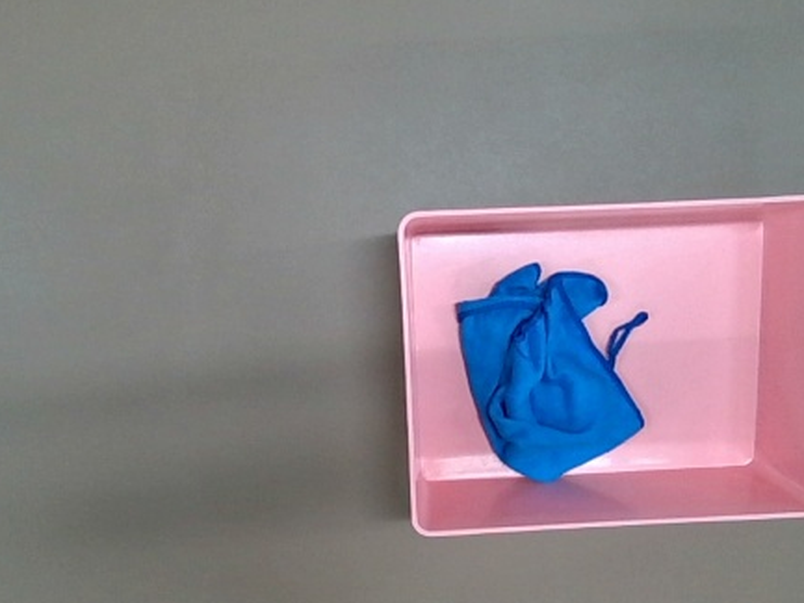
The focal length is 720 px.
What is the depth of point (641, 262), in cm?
60.1
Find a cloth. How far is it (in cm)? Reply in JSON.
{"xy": [554, 405], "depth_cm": 59.1}
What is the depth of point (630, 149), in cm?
58.4
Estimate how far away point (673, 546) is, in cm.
64.8
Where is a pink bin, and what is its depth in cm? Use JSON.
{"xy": [726, 373], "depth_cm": 61.7}
